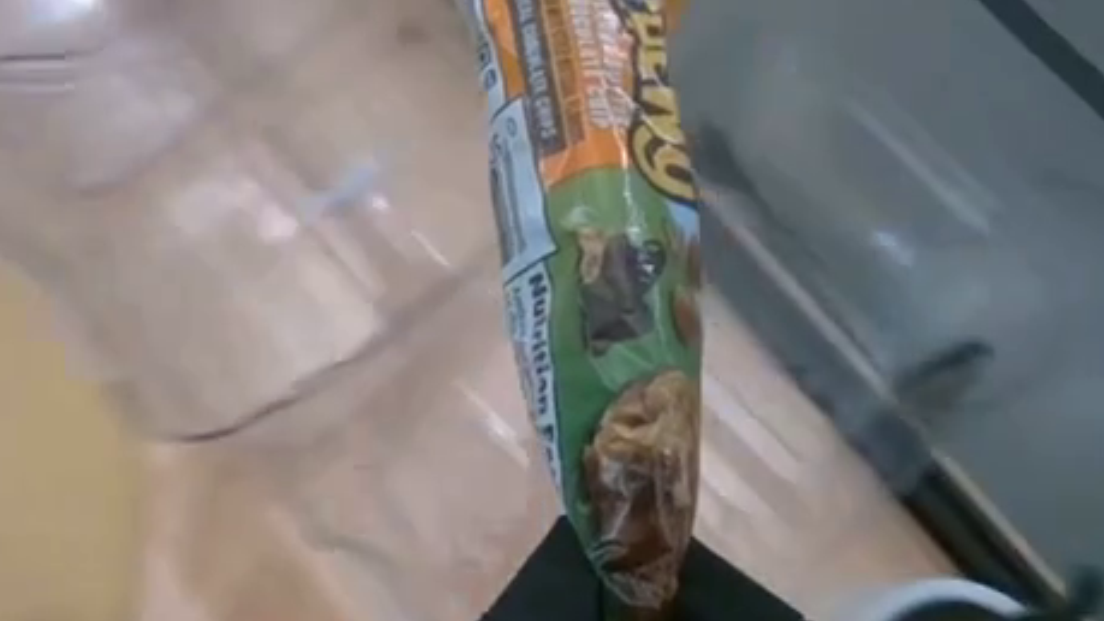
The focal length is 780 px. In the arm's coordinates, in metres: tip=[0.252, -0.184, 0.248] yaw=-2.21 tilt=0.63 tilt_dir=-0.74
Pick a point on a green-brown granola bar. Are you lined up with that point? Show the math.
Green-brown granola bar: at (614, 333)
Spot straight below the gripper: (597, 559)
Gap right in the picture ≈ -0.003 m
Gap up in the picture ≈ 0.022 m
Picture right, in the arm's axes = (cos(yaw), sin(yaw)) = (cos(-2.21), sin(-2.21)) = (-0.597, -0.803)
Picture up, in the arm's axes = (-sin(yaw), cos(yaw)) = (0.803, -0.597)
Move = gap right * picture right + gap up * picture up = -0.003 * (-0.597, -0.803) + 0.022 * (0.803, -0.597) = (0.019, -0.011) m
Target = tip + move = (0.252, -0.184) + (0.019, -0.011) = (0.271, -0.195) m
Length of the move = sqrt(0.019^2 + (-0.011)^2) = 0.022 m
Lined up (within 0.02 m)? 0.022 >= 0.02, so no
